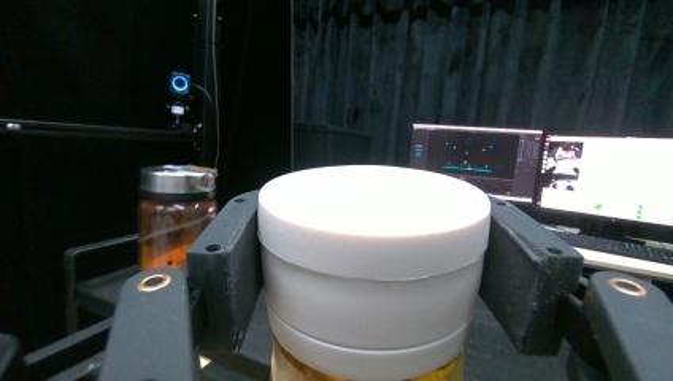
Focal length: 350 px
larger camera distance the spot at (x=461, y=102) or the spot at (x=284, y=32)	the spot at (x=461, y=102)
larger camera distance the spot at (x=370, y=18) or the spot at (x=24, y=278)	the spot at (x=370, y=18)
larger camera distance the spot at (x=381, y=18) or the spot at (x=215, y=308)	the spot at (x=381, y=18)
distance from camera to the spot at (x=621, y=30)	5.7 feet
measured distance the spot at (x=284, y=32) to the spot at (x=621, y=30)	5.6 feet
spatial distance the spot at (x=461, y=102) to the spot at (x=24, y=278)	7.2 feet
